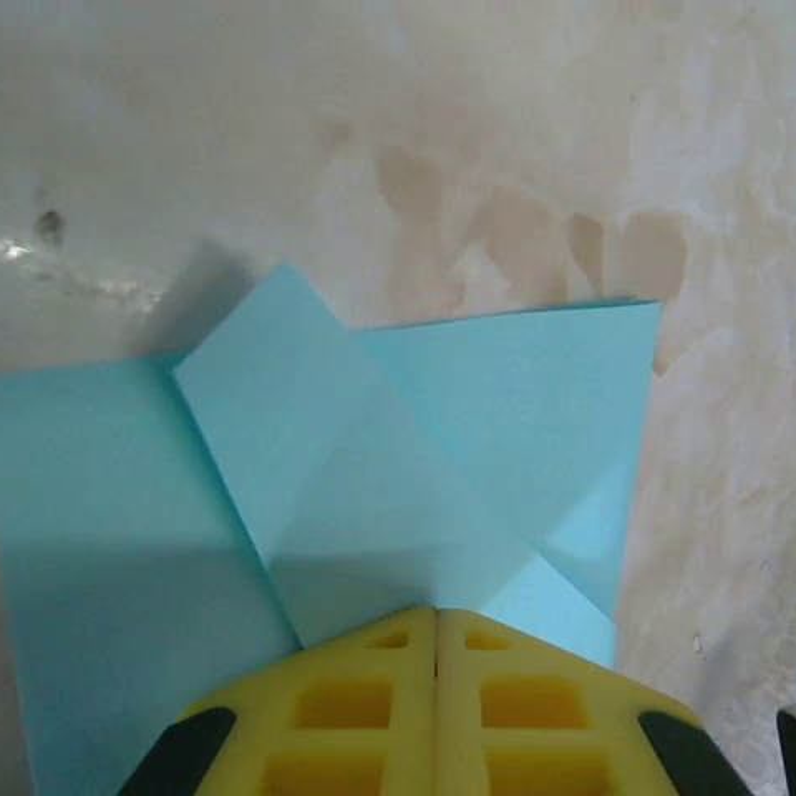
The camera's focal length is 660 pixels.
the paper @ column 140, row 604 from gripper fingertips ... 5 cm
